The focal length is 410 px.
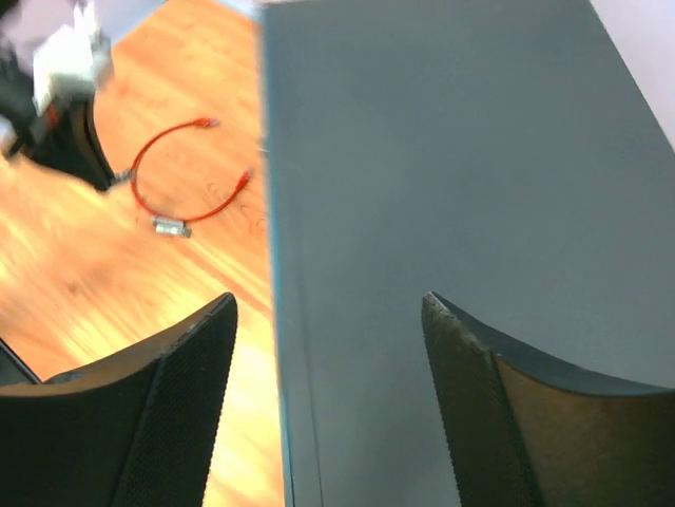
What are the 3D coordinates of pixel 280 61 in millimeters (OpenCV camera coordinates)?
(-46, -165, 355)

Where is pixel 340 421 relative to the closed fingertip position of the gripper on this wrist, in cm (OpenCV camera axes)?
(0.5, 7.8, 8.6)

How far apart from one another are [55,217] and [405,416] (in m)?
0.691

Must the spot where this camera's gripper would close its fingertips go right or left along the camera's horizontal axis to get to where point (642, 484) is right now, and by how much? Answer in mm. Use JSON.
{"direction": "right", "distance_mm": 39}

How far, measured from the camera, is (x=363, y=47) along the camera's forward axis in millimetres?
353

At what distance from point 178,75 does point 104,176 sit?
40.9 cm

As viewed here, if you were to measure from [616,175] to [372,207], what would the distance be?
0.171 m

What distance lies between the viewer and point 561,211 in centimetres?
27.4

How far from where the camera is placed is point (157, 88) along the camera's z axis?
0.775m

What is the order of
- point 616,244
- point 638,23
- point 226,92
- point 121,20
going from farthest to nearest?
point 121,20, point 226,92, point 638,23, point 616,244

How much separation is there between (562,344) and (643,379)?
0.148 feet

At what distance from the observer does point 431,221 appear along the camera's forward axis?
0.919ft

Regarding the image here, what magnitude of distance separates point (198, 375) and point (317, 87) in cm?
28.5

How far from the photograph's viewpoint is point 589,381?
0.073 metres

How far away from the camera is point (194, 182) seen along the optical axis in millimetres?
684

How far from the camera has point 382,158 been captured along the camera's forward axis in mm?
304

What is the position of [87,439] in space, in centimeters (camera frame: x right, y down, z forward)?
(-3.8, 2.9, 6.2)

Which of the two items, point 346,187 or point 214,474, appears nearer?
point 346,187

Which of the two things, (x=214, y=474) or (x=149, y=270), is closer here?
(x=214, y=474)

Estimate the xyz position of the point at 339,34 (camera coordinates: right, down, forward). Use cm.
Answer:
(0.6, -19.3, 36.1)

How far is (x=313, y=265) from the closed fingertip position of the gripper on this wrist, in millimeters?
127

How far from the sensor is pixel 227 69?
781 millimetres

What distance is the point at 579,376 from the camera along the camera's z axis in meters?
0.078

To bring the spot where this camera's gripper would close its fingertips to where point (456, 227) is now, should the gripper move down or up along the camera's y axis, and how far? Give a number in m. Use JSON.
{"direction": "up", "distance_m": 0.037}

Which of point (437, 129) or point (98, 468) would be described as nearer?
point (98, 468)

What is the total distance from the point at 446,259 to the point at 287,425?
0.143 metres

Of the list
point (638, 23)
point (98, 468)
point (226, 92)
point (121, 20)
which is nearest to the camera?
point (98, 468)
